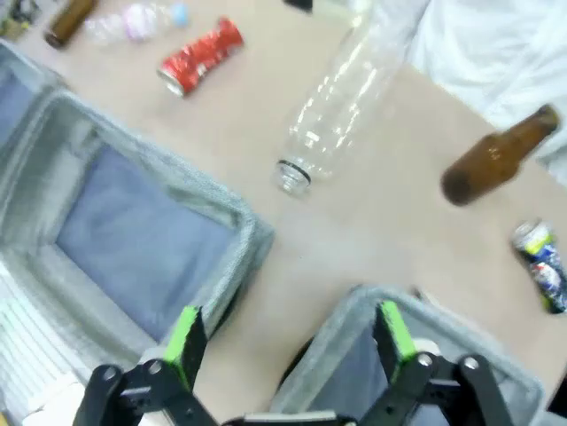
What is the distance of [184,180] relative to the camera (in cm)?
27.2

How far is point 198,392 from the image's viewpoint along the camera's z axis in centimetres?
32.8

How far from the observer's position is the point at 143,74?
41.7 cm

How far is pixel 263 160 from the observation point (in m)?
0.382

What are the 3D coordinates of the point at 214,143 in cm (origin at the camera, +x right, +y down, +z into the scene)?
(-8.7, -9.5, 38.9)

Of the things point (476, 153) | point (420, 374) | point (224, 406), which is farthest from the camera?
point (224, 406)

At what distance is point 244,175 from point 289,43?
8.40 inches

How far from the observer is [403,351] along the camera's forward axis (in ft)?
0.320

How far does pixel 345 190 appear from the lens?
372 millimetres

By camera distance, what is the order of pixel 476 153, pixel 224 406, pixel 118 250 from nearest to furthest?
1. pixel 476 153
2. pixel 224 406
3. pixel 118 250

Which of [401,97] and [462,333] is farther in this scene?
[401,97]

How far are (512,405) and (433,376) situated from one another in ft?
1.158

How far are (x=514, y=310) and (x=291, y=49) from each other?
1.556 feet

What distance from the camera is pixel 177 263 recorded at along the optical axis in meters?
0.355

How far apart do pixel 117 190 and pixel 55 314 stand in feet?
0.578

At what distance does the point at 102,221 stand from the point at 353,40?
435 millimetres

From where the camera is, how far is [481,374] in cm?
7.7

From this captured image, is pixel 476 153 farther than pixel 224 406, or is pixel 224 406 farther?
pixel 224 406

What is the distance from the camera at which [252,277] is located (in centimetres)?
35.4

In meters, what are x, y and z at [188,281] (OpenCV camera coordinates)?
(-0.110, 0.071, 0.349)

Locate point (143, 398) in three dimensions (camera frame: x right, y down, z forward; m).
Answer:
(-0.044, 0.056, 0.082)

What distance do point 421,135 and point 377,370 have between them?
29.6 centimetres
